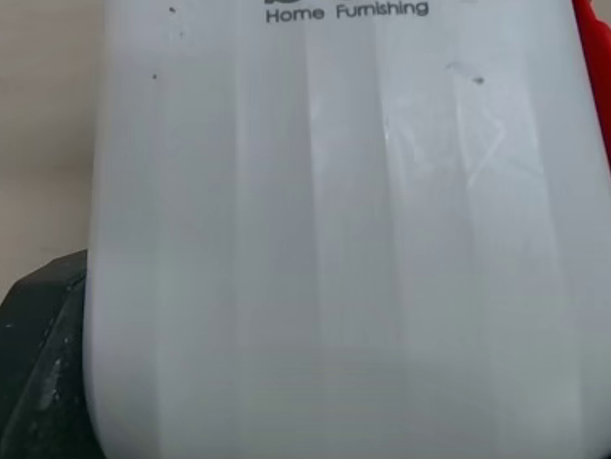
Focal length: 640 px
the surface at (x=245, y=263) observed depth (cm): 6
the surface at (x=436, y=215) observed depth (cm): 6
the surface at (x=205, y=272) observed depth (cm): 6
